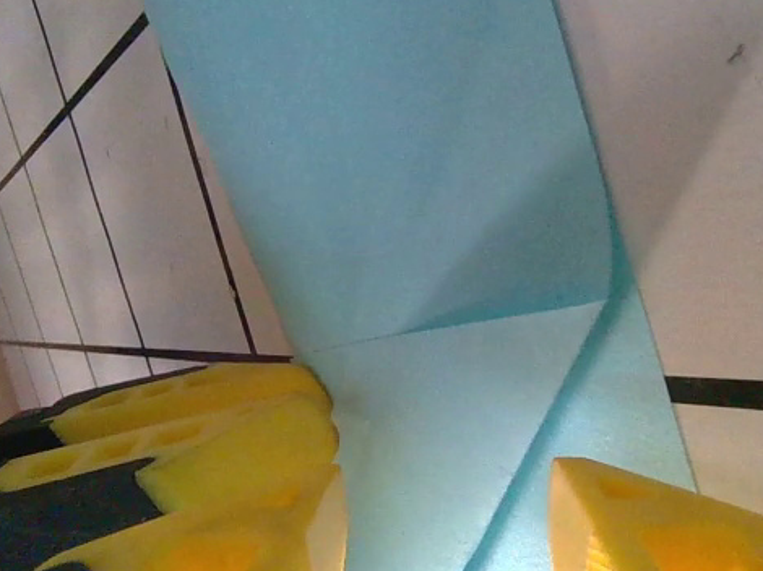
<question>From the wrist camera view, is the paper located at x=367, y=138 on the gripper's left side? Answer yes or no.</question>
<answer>Yes</answer>
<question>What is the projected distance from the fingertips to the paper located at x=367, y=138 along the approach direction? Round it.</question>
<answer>About 0.05 meters, forward only.</answer>
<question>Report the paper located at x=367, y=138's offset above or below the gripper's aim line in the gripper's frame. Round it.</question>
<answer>Move the gripper 0.04 meters up.</answer>
